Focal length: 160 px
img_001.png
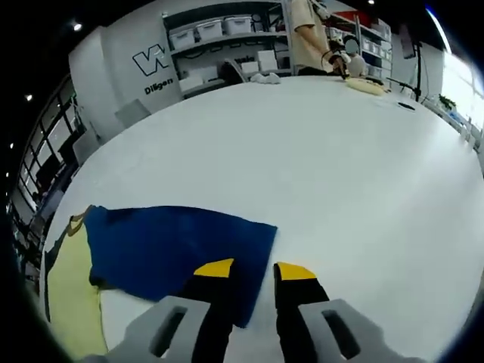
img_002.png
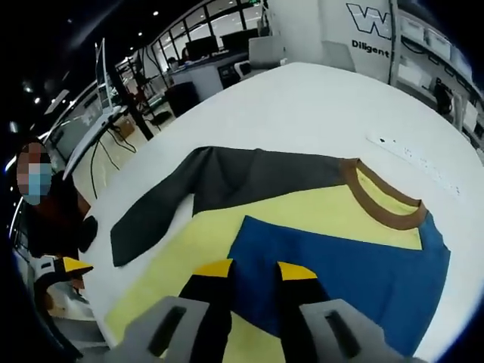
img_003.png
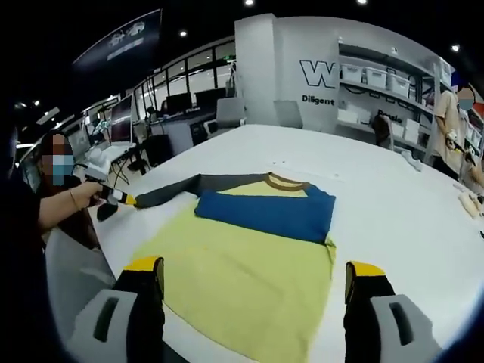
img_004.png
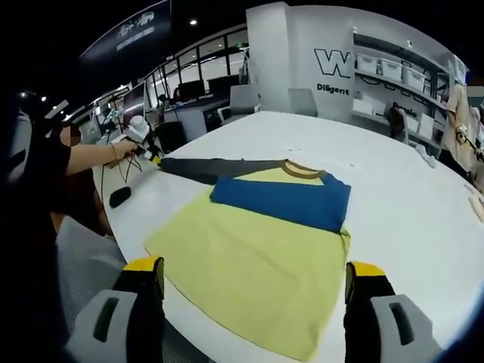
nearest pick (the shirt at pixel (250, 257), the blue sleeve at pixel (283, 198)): The shirt
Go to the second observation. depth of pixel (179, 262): 15.3 cm
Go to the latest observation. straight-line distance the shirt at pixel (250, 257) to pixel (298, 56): 284.6 cm
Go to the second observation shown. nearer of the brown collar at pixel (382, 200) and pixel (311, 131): The brown collar at pixel (382, 200)
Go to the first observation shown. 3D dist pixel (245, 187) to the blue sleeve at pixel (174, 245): 10.4 cm
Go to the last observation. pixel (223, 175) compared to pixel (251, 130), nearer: Pixel (223, 175)
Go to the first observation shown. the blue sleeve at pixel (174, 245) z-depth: 14.2 cm
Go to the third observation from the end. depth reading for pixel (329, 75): 45.2 cm
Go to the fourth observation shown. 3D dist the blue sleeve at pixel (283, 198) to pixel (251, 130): 53.0 cm
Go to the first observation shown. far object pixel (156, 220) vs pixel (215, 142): Pixel (215, 142)
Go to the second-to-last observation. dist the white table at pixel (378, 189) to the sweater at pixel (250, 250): 45.5 cm
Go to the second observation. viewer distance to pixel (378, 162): 18.3 cm
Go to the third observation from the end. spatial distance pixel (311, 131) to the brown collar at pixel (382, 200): 15.9 cm
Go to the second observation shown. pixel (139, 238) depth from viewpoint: 18.1 cm
